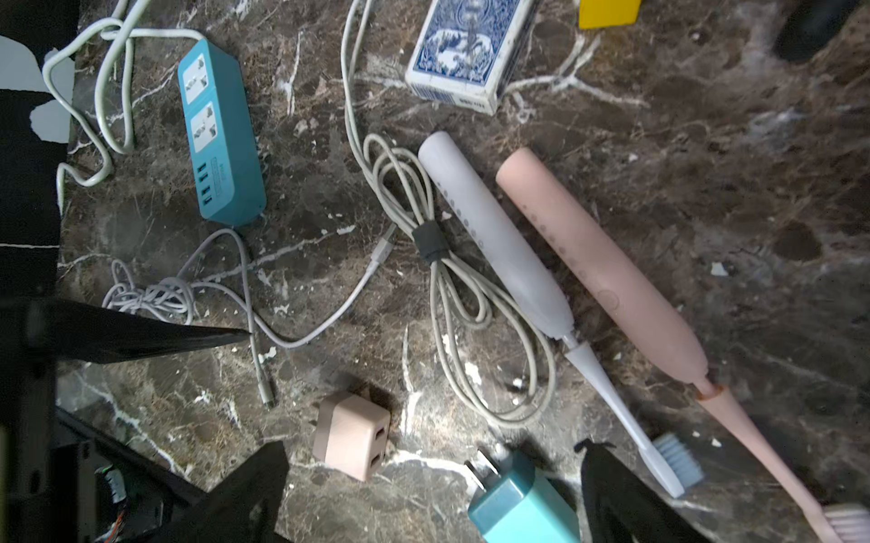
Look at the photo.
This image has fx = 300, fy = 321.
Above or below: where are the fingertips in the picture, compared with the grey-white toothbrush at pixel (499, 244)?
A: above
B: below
B
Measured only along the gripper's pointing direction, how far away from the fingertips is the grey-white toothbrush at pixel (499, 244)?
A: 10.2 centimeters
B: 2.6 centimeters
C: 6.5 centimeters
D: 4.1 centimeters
A
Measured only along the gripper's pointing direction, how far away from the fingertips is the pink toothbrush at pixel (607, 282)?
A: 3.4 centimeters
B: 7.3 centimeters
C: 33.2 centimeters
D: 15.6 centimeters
B
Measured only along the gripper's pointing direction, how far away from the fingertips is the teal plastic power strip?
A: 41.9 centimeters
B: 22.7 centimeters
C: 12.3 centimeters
B
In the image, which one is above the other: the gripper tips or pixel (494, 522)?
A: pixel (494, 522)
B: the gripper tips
B
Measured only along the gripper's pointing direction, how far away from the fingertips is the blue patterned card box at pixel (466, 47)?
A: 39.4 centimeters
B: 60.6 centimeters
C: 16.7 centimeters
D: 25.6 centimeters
C
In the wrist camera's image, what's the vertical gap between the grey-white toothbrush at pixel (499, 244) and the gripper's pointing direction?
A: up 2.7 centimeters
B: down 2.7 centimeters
A
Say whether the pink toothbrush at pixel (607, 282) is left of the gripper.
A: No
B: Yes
A
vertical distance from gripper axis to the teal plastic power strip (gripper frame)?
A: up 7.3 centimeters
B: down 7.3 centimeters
A
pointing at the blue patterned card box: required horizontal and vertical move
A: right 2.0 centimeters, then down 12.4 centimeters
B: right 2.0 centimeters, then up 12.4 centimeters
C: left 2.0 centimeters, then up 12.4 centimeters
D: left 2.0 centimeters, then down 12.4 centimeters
B
